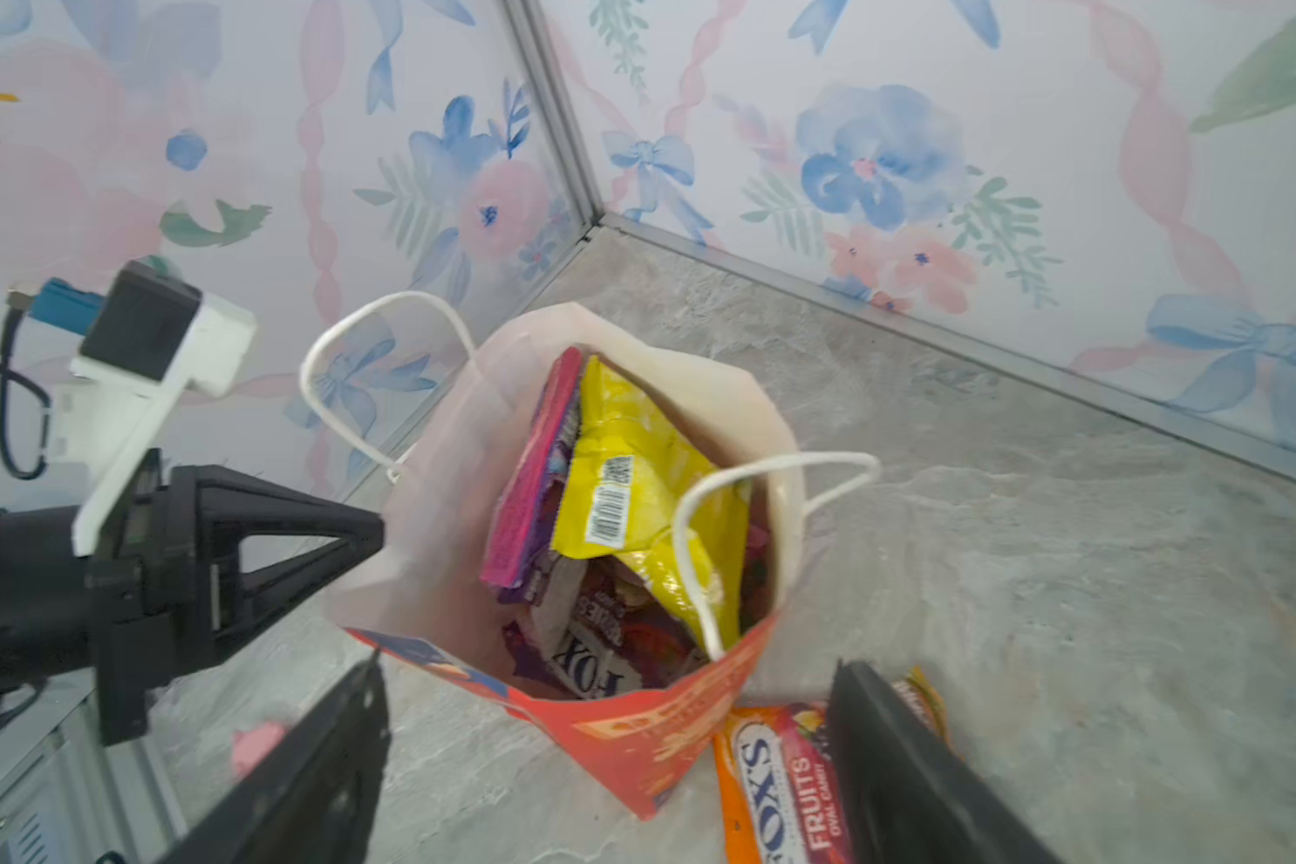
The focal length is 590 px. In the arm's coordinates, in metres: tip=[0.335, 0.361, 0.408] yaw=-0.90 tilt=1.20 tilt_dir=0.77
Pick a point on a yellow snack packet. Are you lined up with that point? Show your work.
Yellow snack packet: at (635, 466)
Where the gripper would land if it went straight down: (754, 853)
Gap right in the picture ≈ -0.024 m
Gap up in the picture ≈ 0.137 m
Picture right, in the arm's axes = (cos(yaw), sin(yaw)) = (cos(-0.90), sin(-0.90)) = (0.622, -0.783)
Picture up, in the arm's axes = (-sin(yaw), cos(yaw)) = (0.783, 0.622)
Move = gap right × picture right + gap up × picture up = -0.024 × (0.622, -0.783) + 0.137 × (0.783, 0.622) = (0.092, 0.104) m
New position = tip + move = (0.335, 0.361) + (0.092, 0.104) = (0.427, 0.465) m
Length of the move = √(0.092² + 0.104²) = 0.139 m
Lined up (within 0.02 m)? 0.139 ≥ 0.02, so no
